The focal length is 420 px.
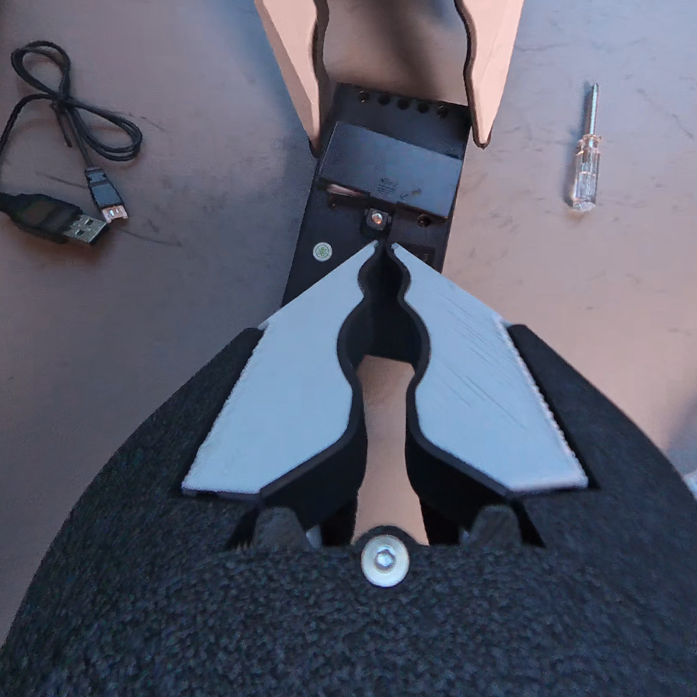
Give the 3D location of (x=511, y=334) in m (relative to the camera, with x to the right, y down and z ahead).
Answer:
(0.037, -0.004, 0.091)

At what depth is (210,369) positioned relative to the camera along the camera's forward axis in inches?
3.52

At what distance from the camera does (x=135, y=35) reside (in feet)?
0.63

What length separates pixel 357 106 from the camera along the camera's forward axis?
0.16 m

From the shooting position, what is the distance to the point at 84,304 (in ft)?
0.63

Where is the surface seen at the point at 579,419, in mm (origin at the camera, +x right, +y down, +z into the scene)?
(41, 12, 73)

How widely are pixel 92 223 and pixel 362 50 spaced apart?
0.14 metres

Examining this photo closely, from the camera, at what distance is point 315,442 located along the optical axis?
74mm

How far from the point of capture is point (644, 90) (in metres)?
0.17

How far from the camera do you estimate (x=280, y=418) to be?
0.08 m

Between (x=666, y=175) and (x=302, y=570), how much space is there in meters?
0.21

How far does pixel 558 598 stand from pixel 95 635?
0.168 feet

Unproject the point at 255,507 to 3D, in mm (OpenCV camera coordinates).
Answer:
(-13, 22, 68)

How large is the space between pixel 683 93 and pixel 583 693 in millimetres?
232

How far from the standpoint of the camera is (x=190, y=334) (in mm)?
188

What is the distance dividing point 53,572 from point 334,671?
39 millimetres

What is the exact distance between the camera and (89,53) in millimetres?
195
